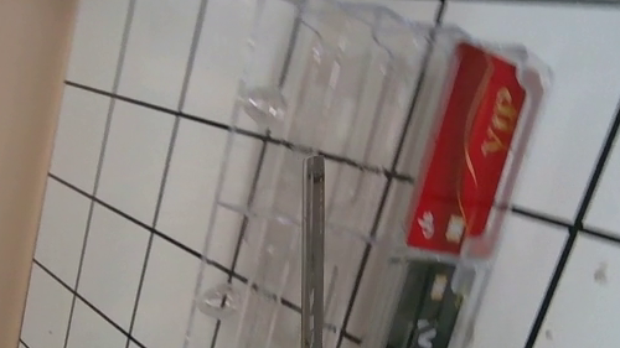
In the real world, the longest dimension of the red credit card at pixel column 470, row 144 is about 8.9 centimeters.
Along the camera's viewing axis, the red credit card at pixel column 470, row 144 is 22.0 centimeters out.
